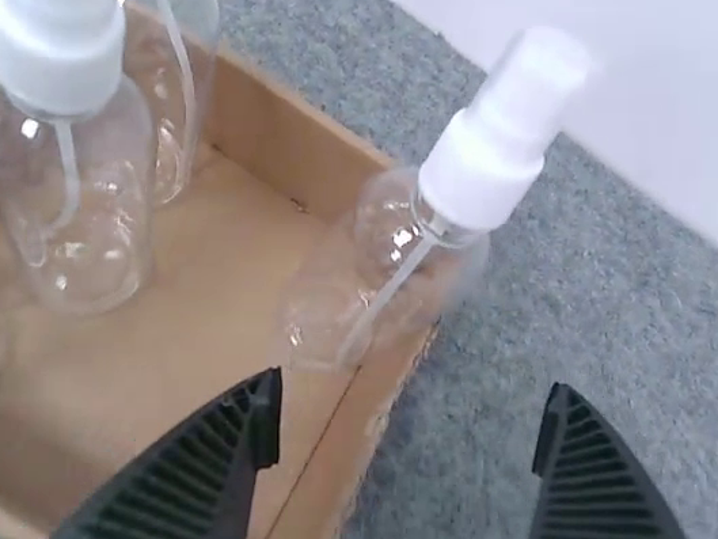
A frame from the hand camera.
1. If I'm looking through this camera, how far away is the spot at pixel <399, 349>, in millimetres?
202mm.
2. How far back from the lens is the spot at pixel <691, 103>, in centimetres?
29.9cm.
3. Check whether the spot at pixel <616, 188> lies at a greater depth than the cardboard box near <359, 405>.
Yep.
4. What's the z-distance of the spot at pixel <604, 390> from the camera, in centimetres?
27.3cm.
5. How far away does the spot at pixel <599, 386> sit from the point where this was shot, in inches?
10.7in.
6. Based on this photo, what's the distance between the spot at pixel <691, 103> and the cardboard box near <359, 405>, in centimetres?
22.3cm.
